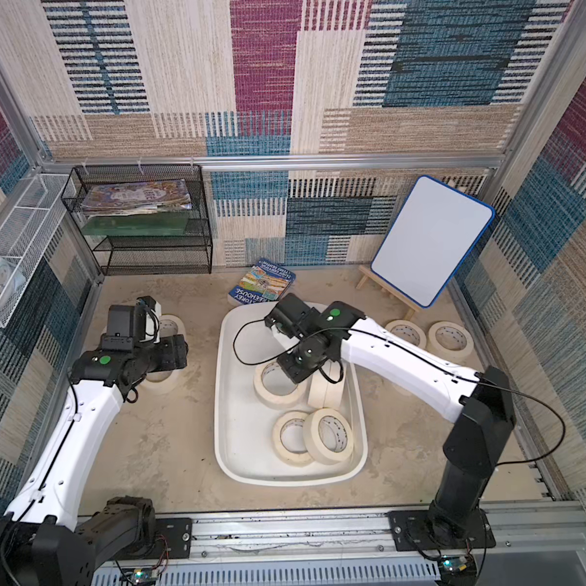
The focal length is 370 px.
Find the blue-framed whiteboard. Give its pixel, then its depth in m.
(436, 224), 0.867 m
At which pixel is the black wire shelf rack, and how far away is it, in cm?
(169, 234), 95.5 cm
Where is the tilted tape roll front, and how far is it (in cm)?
(328, 437), 87.5 cm
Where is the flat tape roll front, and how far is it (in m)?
(291, 457), 0.819 m
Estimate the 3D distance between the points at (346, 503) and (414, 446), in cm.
21.5
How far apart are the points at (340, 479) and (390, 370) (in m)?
0.345
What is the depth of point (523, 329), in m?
0.946
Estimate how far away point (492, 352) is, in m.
1.069
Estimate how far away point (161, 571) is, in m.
0.713
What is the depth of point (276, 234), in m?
1.181
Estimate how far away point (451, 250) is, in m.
0.912
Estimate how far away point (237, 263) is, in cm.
126.6
